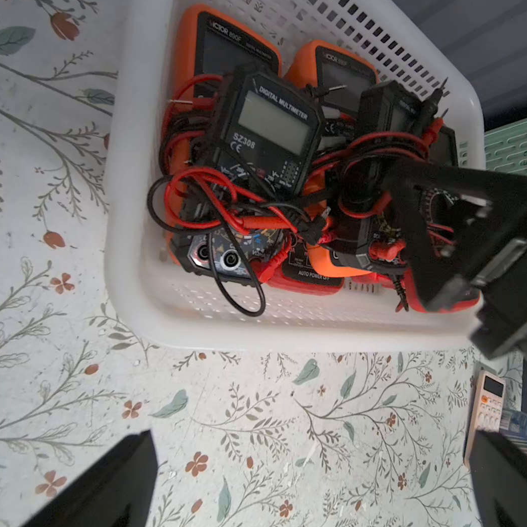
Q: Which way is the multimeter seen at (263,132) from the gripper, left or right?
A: left
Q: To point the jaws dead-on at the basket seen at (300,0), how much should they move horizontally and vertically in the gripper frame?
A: left: 0.6 cm and up: 13.8 cm
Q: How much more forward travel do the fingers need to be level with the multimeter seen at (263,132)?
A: ~14.7 cm
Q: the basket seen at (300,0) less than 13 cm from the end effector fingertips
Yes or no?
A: no
